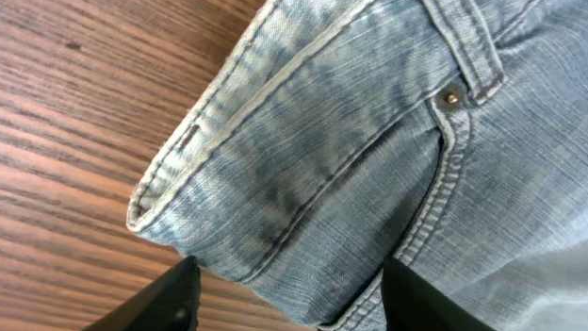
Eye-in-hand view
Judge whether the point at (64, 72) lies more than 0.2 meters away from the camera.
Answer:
no
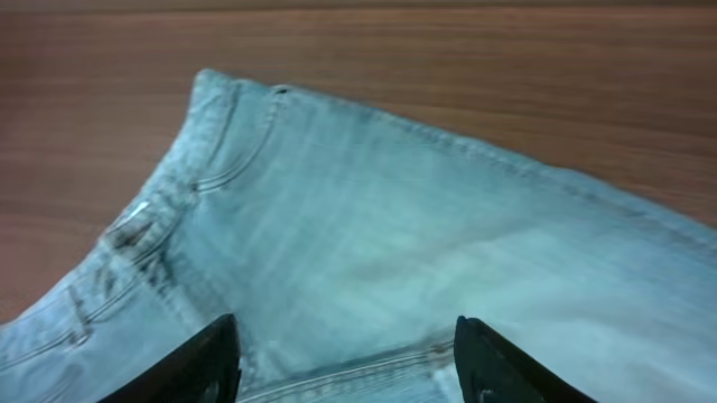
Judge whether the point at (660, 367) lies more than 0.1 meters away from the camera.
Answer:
yes
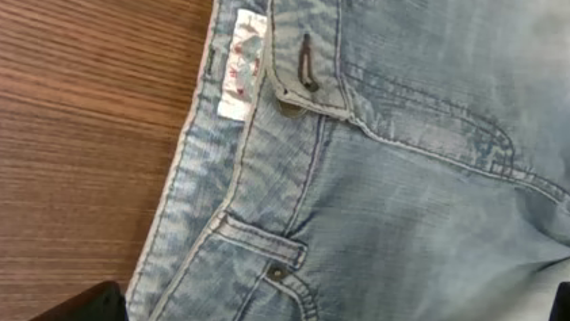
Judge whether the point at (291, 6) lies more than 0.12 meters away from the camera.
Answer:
yes
